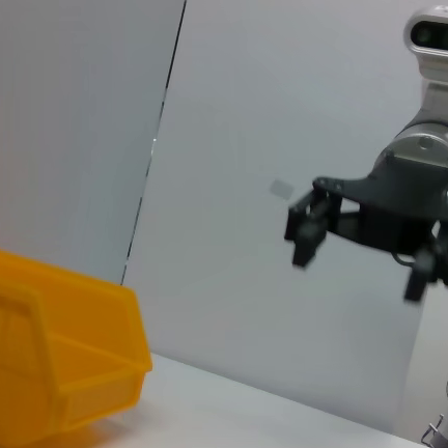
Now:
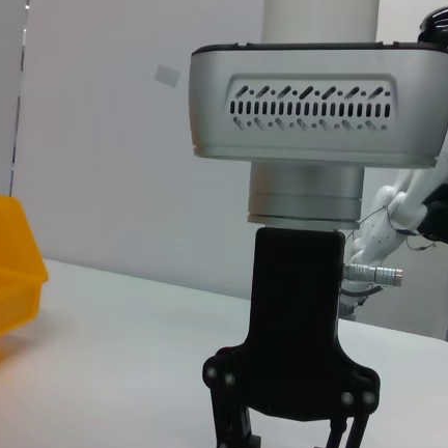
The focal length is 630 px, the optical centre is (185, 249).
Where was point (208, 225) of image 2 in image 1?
[309, 336]
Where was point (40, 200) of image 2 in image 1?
[148, 295]
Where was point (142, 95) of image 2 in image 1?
[255, 206]
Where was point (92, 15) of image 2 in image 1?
[217, 131]
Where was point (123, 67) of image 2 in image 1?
[240, 179]
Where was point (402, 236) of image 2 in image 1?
out of view
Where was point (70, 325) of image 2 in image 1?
[165, 418]
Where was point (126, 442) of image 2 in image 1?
out of view
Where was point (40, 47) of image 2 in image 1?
[166, 156]
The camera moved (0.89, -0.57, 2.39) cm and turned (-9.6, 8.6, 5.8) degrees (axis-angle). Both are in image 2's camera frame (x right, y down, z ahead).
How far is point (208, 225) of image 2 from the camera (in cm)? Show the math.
In image 1: (309, 336)
Lens distortion: small
Without the rotation = (309, 336) rotated by (9.6, -8.6, -5.8) degrees = (215, 221)
Parallax in x = 215 - 208 = 7 px, too small to triangulate
Estimated depth ≈ 81.6 cm
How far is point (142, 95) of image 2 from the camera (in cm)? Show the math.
In image 1: (255, 206)
Lens distortion: small
Without the rotation = (255, 206) rotated by (9.6, -8.6, -5.8) degrees = (150, 96)
Parallax in x = 150 - 142 = 8 px, too small to triangulate
Estimated depth ≈ 80.7 cm
